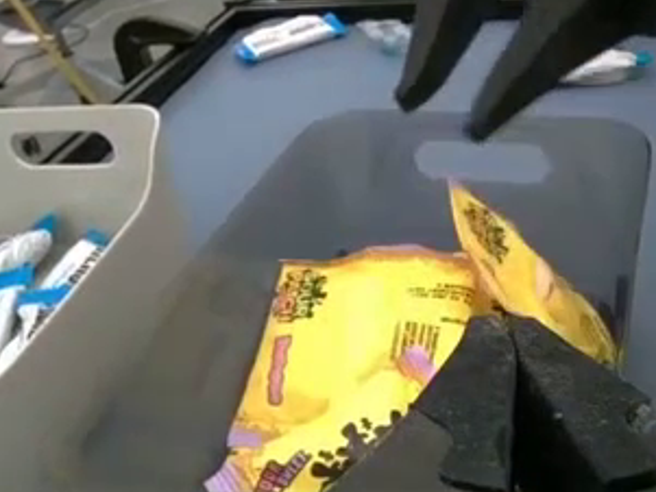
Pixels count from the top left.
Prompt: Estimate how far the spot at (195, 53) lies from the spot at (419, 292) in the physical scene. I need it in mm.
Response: 420 mm.

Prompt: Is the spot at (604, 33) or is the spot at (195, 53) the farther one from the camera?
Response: The spot at (195, 53).

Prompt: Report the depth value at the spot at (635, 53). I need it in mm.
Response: 482 mm.

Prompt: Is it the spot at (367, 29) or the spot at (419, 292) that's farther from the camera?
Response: The spot at (367, 29).

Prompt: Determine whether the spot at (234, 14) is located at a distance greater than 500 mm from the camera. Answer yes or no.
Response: Yes.

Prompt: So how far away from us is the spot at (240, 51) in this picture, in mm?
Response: 588 mm.

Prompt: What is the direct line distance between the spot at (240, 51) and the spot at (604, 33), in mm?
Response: 411 mm.

